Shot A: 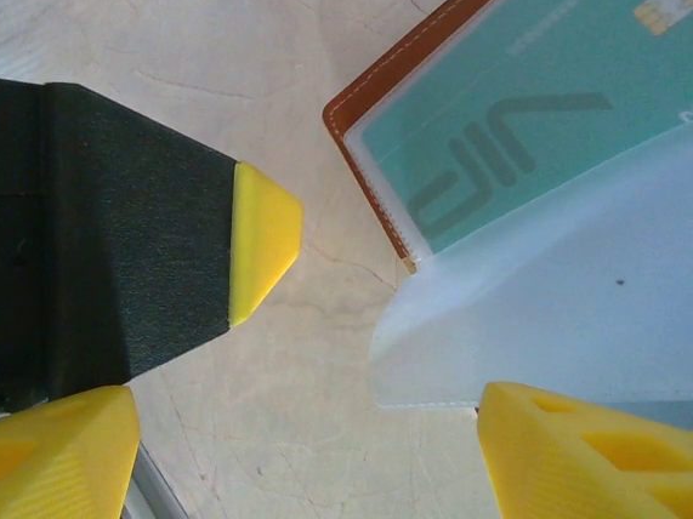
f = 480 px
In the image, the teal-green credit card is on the right.
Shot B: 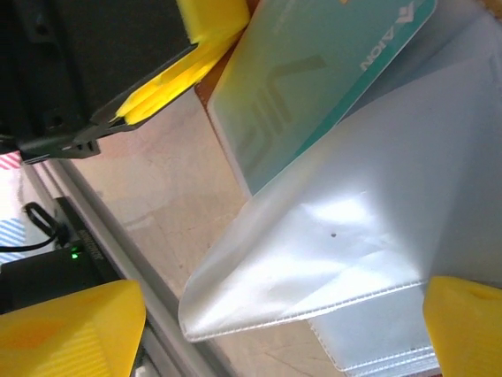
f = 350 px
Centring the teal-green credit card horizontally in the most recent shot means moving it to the left.
